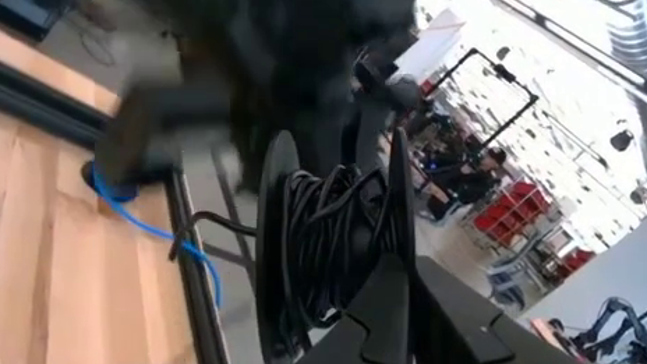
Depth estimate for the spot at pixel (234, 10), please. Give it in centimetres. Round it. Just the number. 21
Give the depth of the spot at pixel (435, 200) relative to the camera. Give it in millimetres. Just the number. 3553
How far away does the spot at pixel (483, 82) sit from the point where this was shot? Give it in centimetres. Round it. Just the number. 362
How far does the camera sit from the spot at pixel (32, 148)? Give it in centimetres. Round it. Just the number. 52
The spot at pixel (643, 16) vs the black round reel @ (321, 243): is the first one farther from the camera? yep
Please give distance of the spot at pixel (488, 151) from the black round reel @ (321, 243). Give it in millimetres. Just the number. 3726
